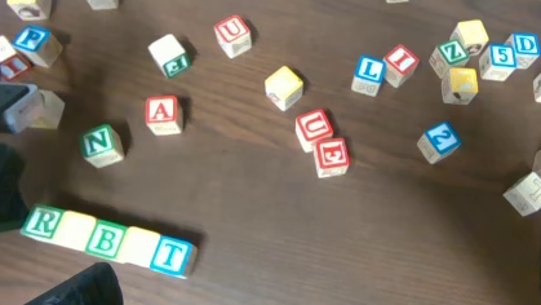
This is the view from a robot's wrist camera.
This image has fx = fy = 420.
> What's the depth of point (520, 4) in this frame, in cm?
51.4
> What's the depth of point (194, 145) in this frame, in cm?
46.0
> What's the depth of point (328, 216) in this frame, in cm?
42.6
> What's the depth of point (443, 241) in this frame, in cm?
41.1
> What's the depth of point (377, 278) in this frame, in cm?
40.2
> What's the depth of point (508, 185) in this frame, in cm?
42.8
